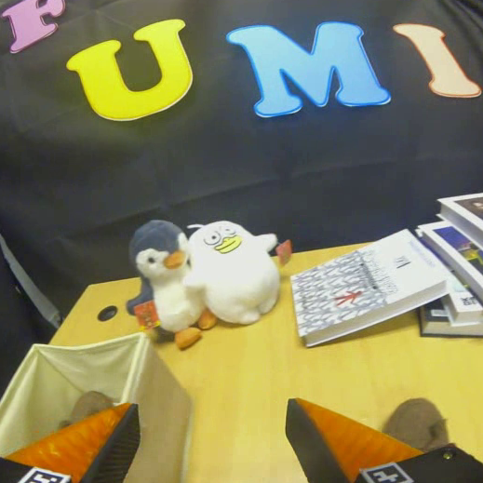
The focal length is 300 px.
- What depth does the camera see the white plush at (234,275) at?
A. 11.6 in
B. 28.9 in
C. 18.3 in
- C
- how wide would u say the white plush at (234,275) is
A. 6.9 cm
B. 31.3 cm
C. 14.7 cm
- C
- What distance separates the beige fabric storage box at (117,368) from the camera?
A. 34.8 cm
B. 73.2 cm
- A
